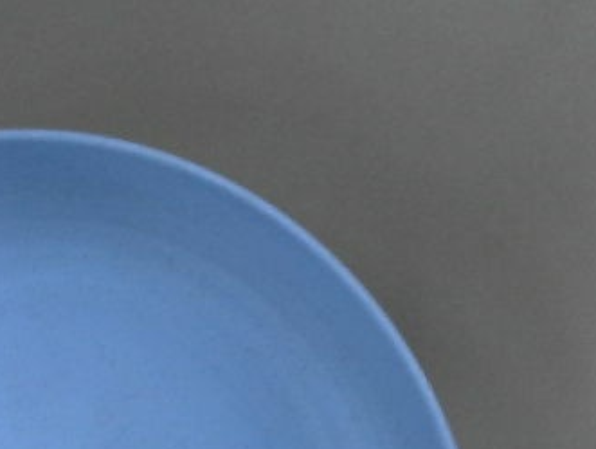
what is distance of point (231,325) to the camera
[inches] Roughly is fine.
9 inches
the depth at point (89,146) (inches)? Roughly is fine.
8 inches
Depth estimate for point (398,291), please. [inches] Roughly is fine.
9 inches
